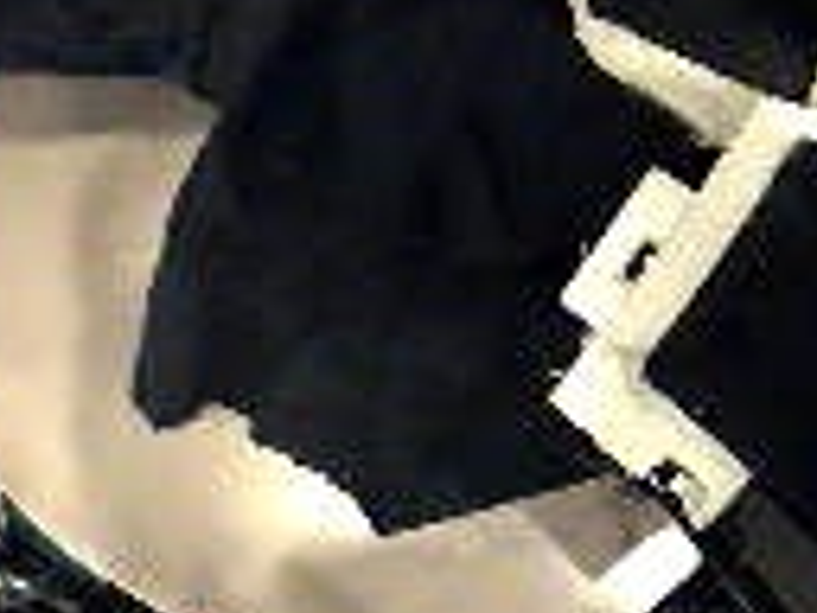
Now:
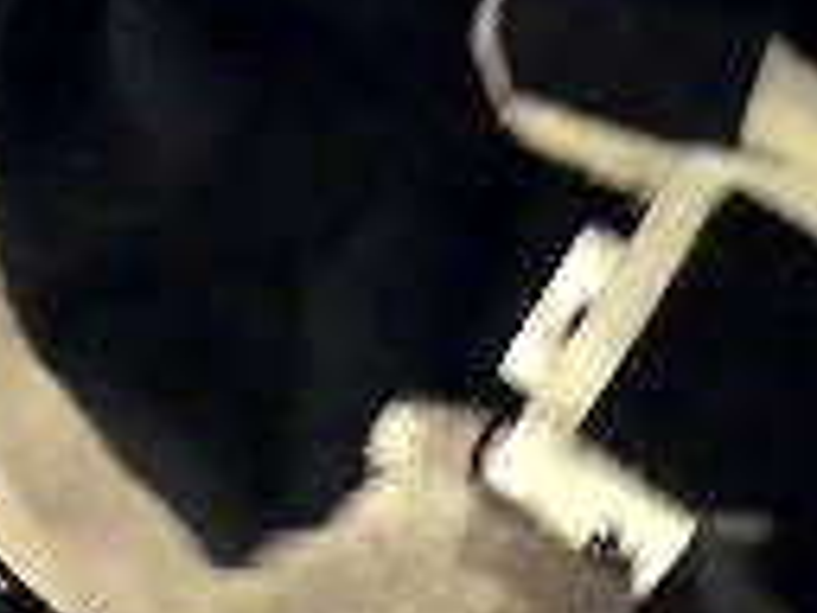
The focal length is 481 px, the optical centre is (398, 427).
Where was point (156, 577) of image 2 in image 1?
[205, 530]
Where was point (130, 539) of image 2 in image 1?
[182, 493]
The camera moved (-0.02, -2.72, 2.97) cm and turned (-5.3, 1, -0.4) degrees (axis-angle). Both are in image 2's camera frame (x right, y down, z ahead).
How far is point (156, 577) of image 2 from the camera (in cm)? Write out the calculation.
Same point in image 1: (205, 530)
Lens distortion: too large to triangulate
Depth by eye ≈ 12.4 cm
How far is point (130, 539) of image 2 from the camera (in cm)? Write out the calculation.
Same point in image 1: (182, 493)
Lens distortion: too large to triangulate
Depth by eye ≈ 12.0 cm
